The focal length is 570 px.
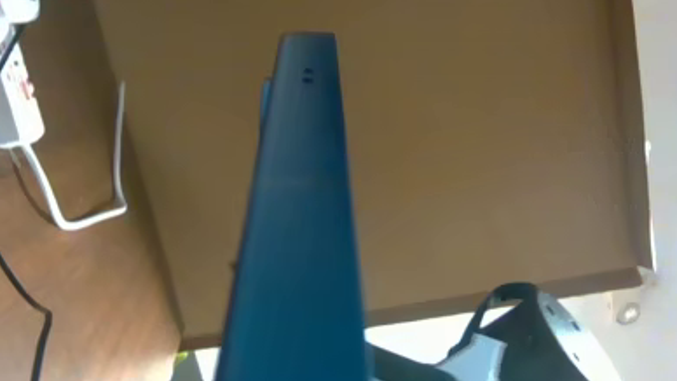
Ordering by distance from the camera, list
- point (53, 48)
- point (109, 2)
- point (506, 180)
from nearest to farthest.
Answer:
point (53, 48) < point (109, 2) < point (506, 180)

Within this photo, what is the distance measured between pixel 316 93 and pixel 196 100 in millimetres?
783

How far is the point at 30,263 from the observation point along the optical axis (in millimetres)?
488

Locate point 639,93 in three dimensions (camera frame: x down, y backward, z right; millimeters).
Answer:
(-143, -861, 444)

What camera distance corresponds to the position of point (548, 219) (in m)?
0.921

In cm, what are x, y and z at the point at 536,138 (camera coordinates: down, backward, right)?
(-7.9, -88.9, 30.3)

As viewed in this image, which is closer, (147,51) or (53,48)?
(53,48)

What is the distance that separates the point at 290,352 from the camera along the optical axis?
0.069 m

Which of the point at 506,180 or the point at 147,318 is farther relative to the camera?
the point at 506,180

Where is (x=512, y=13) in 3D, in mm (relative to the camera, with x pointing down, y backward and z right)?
(-259, -843, 253)

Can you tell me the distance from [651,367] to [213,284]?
2730mm

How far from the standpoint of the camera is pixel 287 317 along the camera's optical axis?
0.238 feet

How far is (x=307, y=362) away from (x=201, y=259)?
89.4 cm

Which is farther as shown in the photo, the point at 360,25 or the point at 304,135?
the point at 360,25

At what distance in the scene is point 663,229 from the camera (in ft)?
8.904

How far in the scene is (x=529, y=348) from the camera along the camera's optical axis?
0.895 feet

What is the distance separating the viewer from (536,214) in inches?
36.14

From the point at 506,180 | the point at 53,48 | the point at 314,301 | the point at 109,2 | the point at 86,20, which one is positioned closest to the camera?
the point at 314,301

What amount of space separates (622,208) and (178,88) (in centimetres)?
72.0

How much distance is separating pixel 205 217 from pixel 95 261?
0.283 m

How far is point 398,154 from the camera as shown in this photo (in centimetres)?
88.8

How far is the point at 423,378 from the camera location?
19.5 centimetres

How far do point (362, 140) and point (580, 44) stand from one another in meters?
0.352
